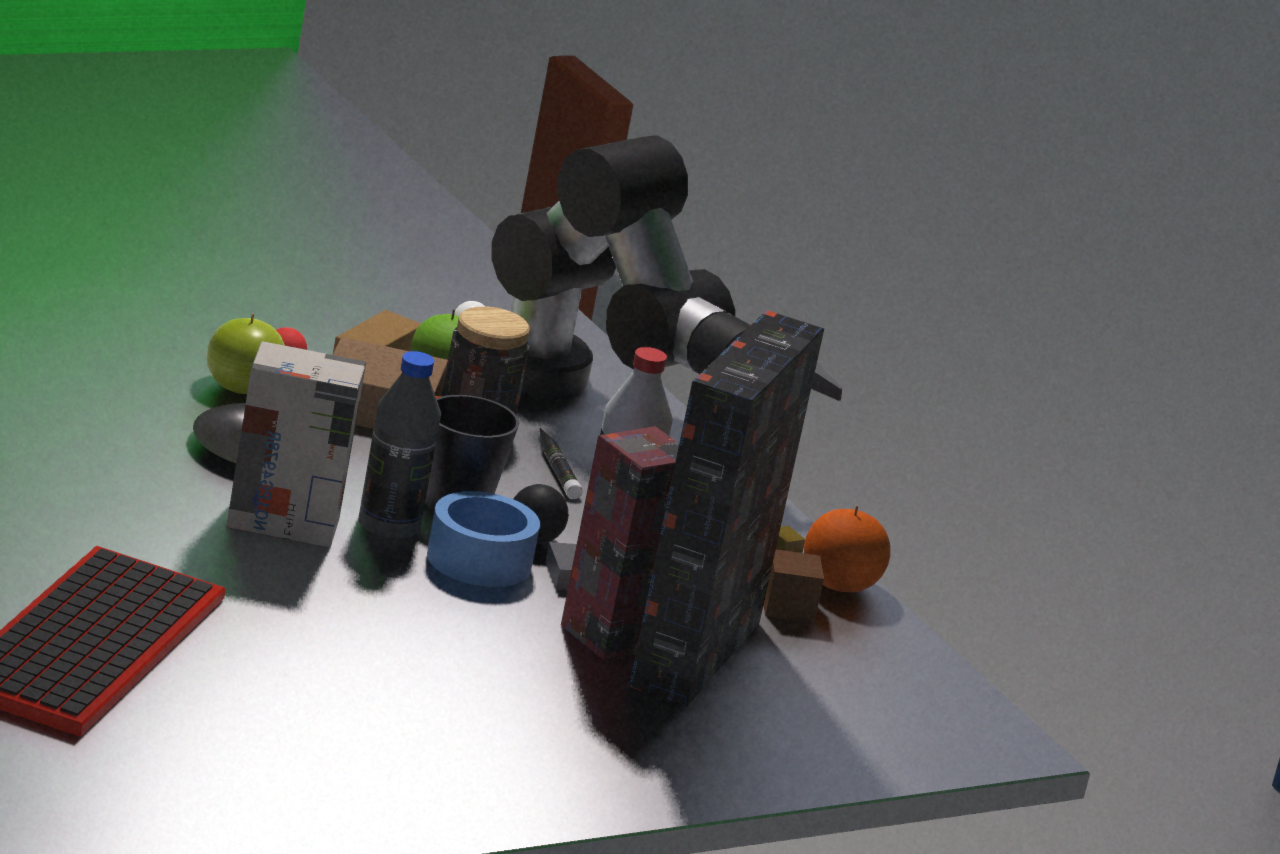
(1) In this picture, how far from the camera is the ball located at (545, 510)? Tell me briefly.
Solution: 4.05 meters or so.
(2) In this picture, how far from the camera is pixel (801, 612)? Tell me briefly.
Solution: 4.03 meters or so.
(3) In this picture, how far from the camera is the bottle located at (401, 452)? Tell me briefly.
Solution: 4.00 meters or so.
